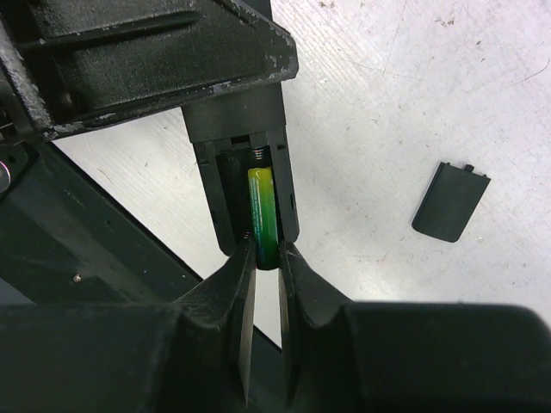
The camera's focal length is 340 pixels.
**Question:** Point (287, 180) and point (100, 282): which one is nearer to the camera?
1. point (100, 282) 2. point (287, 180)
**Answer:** 2

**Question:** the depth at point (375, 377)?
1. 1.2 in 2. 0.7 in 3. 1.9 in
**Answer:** 1

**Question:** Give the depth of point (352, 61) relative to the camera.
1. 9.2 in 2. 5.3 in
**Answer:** 1

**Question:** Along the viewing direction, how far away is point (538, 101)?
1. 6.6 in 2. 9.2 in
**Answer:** 2

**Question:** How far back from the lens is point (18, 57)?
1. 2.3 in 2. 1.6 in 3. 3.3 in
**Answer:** 3

